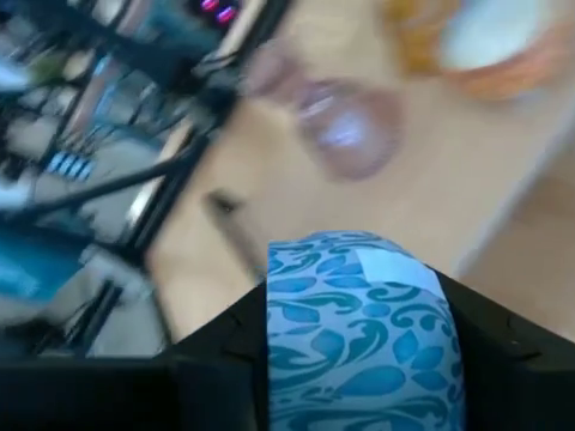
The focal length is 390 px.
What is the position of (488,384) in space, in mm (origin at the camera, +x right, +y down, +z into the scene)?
(35, 29, 64)

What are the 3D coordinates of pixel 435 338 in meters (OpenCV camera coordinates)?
(0.027, 0.023, 0.069)

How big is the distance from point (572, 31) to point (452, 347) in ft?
0.592

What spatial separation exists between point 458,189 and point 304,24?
559mm

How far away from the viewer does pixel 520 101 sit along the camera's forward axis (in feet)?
0.637

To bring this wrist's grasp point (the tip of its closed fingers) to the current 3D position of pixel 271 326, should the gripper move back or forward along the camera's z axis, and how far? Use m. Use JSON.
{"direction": "back", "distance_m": 0.036}

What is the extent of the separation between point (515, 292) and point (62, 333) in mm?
886

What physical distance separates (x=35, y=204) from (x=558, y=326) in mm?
769

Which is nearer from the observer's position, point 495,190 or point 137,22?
point 495,190

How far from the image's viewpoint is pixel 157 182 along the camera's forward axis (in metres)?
0.843

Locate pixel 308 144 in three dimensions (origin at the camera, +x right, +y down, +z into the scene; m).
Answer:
(0.017, -0.057, 0.312)

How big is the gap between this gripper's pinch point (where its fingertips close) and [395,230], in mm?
127

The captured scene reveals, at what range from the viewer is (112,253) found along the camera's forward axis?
0.791 meters

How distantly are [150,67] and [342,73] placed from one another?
0.479 m

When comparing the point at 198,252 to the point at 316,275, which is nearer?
the point at 316,275

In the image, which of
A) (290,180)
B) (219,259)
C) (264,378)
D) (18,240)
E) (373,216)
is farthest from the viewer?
(18,240)

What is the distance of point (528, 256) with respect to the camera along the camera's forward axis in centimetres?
29.9

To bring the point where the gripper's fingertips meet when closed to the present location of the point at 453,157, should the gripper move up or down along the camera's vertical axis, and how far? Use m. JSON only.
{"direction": "up", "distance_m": 0.052}

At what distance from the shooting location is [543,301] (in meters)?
0.282

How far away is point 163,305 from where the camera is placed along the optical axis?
70.7 cm

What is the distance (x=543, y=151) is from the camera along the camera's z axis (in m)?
0.180

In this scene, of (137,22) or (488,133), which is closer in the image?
(488,133)

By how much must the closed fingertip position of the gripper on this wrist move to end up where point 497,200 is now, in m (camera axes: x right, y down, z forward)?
(0.085, -0.026, 0.080)

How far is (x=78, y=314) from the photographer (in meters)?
0.898

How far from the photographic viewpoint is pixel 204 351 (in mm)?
62

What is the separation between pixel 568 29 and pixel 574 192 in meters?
0.172

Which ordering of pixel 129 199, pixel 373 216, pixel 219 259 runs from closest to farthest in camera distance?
1. pixel 373 216
2. pixel 219 259
3. pixel 129 199
